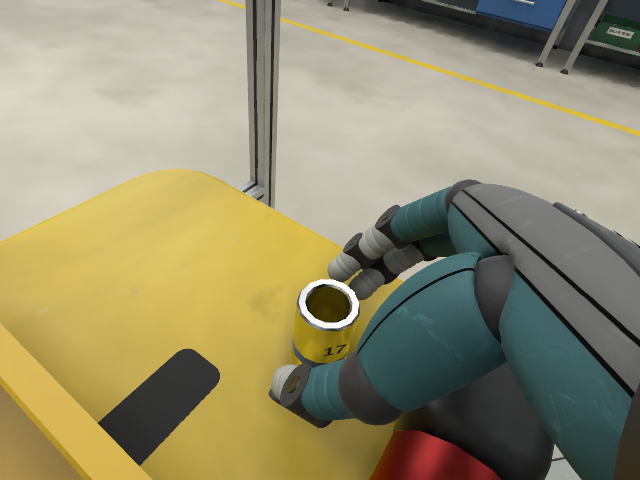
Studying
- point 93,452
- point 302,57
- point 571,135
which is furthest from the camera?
point 302,57

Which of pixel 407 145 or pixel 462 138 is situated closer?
pixel 407 145

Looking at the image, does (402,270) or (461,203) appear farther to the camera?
(402,270)

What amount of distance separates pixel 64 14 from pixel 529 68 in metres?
3.247

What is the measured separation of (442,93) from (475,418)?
2352 mm

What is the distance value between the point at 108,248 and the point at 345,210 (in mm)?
1110

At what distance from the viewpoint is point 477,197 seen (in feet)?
0.319

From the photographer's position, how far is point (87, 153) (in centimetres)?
136.2

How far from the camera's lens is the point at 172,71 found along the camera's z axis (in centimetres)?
197.7

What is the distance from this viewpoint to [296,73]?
2148 millimetres

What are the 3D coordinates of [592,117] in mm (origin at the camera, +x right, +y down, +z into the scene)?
(1587, -713, 2156)

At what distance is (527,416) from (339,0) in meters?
4.285

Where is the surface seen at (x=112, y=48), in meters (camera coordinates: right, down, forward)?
(-1.187, -1.095, 2.117)

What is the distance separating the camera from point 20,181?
1.210 m

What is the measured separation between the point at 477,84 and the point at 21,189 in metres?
2.418

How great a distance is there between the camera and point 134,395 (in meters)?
0.146

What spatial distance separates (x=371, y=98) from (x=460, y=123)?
0.485m

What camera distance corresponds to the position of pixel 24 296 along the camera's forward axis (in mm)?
173

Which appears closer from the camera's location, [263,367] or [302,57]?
[263,367]

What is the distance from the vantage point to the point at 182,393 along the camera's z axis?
0.149 m

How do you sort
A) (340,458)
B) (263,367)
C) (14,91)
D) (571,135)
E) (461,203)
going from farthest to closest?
(571,135) > (14,91) > (263,367) > (340,458) > (461,203)

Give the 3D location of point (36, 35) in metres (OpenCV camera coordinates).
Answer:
(-1.634, -1.178, 2.133)

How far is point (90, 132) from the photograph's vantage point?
57.66 inches
